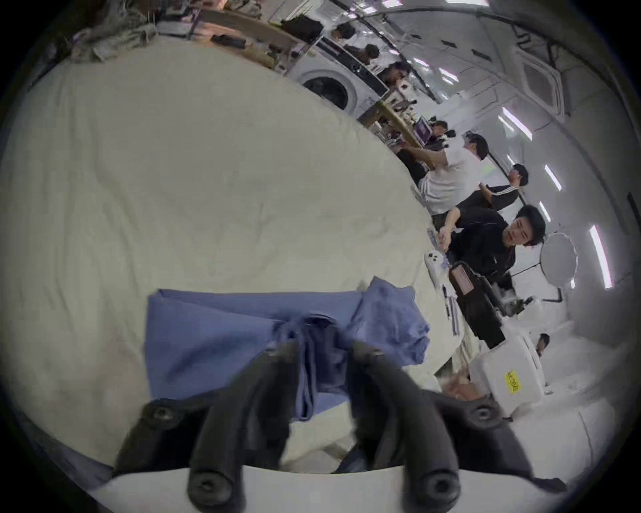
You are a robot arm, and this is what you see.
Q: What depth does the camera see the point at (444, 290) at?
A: 24.9 inches.
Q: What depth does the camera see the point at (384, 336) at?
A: 11.1 inches.
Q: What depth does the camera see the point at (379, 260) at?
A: 15.5 inches.
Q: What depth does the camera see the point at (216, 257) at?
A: 7.3 inches.
